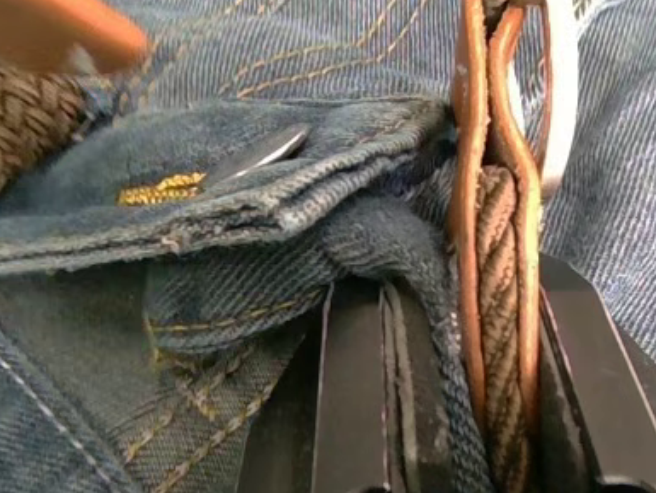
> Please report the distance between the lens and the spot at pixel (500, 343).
roughly 7.0 centimetres
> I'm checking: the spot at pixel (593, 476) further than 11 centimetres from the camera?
no
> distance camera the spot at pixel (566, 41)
roughly 7.2 centimetres
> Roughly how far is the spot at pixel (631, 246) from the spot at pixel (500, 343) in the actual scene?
roughly 4.5 centimetres
